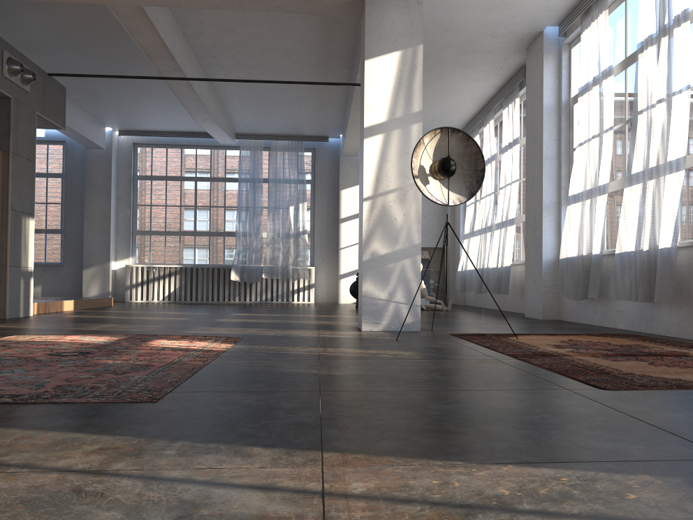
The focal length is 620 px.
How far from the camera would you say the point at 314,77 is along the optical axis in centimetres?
1060

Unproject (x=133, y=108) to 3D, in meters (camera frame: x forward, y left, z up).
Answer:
(12.79, 4.30, 3.06)

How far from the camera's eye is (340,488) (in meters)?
1.39

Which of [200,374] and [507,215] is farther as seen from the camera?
[507,215]

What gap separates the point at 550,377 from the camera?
3.06 meters

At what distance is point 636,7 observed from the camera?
260 inches

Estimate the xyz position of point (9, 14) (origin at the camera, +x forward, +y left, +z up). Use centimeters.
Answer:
(842, 443, 323)

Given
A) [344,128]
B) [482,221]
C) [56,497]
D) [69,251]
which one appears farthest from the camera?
[69,251]

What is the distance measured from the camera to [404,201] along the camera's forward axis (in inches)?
243

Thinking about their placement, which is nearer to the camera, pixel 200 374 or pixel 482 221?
pixel 200 374

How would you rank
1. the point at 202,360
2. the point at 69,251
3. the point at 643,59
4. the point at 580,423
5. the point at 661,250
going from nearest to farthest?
the point at 580,423 < the point at 202,360 < the point at 661,250 < the point at 643,59 < the point at 69,251

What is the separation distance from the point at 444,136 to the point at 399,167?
2.06 ft

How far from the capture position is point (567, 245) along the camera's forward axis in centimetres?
768

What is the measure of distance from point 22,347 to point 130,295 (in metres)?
10.9

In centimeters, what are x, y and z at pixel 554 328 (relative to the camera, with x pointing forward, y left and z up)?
(666, -228, -75)

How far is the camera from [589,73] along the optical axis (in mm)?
7521

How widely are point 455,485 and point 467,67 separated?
9.43 meters

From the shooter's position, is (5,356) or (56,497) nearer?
(56,497)

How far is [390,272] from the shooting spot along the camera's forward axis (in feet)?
20.1

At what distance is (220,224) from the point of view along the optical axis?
48.9 ft

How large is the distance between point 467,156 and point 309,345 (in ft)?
8.01

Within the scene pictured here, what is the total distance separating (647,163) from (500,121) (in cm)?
628

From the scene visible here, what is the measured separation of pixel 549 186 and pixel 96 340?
20.1ft
